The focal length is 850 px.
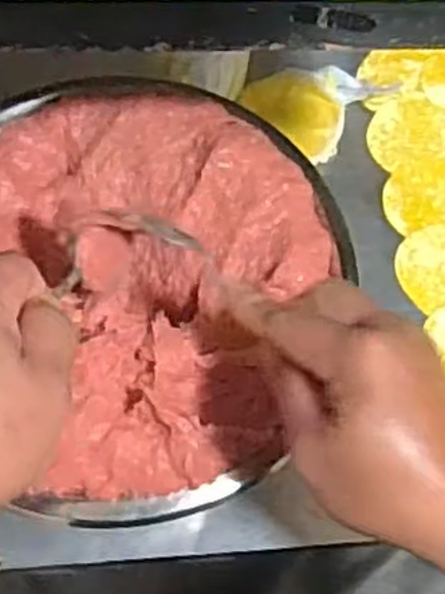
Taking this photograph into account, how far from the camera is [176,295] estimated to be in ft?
1.703

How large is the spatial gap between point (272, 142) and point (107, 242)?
0.163 m

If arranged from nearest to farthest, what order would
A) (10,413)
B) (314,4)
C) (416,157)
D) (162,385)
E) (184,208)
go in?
1. (10,413)
2. (314,4)
3. (162,385)
4. (184,208)
5. (416,157)

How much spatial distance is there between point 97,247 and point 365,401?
16.3 centimetres

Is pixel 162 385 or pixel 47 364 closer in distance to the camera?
pixel 47 364

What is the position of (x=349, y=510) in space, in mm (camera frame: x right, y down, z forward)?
(53, 88, 364)

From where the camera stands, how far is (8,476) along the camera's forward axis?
33.4 centimetres

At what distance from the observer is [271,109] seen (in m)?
0.687

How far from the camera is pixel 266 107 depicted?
68.7 centimetres

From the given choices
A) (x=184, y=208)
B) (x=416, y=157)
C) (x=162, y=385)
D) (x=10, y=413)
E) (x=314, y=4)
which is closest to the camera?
(x=10, y=413)

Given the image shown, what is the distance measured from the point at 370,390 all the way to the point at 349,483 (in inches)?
1.56

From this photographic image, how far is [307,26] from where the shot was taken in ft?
1.307

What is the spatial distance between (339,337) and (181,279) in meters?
0.175

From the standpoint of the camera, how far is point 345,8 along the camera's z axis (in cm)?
39.5

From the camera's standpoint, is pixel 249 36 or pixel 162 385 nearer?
pixel 249 36

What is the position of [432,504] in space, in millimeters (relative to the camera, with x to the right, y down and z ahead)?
(85, 84, 356)

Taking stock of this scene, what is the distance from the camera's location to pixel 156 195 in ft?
1.735

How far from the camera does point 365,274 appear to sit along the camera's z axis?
2.188 ft

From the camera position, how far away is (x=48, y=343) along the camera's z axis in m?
0.361

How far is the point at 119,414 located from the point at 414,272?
31.0 centimetres

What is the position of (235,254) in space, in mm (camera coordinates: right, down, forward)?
(8, -26, 510)

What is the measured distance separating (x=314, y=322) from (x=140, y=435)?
0.411 feet

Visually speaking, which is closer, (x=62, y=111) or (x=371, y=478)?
(x=371, y=478)
